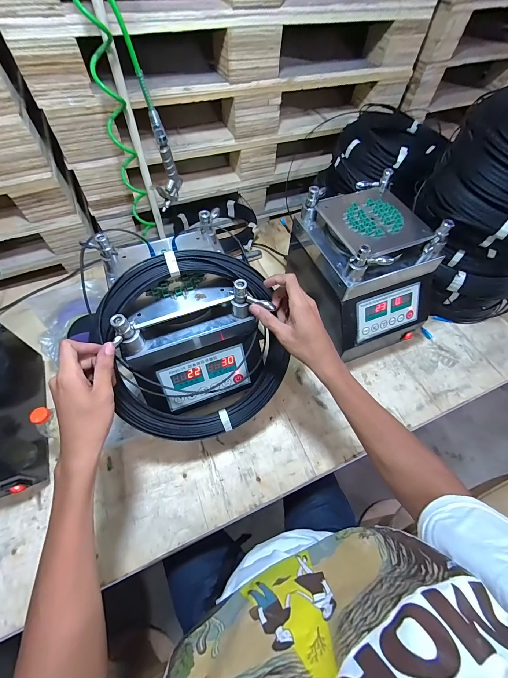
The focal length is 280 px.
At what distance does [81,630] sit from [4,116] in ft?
2.96

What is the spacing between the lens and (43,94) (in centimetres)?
58.6

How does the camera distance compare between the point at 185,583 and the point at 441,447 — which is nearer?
the point at 185,583

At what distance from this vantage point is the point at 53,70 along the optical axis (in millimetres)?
567

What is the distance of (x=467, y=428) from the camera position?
4.685 feet

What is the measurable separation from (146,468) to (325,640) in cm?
42.7

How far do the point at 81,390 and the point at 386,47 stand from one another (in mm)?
1112

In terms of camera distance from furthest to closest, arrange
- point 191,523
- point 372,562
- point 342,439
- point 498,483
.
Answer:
1. point 498,483
2. point 342,439
3. point 191,523
4. point 372,562

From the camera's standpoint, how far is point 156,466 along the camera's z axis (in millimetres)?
559

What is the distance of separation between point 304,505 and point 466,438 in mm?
1208

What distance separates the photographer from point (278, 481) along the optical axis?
0.55 m

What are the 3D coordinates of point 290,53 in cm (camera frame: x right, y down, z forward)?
(11.4, -88.9, 87.4)

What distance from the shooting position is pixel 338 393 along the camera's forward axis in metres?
0.39

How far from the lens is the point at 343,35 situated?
837 millimetres

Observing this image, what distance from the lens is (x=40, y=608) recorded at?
27.3 cm

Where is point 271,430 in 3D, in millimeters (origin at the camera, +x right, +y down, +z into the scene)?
(36, 197, 600)

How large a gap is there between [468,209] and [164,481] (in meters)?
0.79

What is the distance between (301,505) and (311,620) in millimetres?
395

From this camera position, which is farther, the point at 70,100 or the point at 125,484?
the point at 70,100

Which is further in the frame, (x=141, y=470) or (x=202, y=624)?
(x=141, y=470)

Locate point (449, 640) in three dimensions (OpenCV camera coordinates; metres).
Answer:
(0.124, 0.191, 0.178)

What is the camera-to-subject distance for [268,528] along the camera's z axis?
1056 millimetres

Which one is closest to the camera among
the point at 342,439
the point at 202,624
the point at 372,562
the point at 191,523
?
the point at 372,562
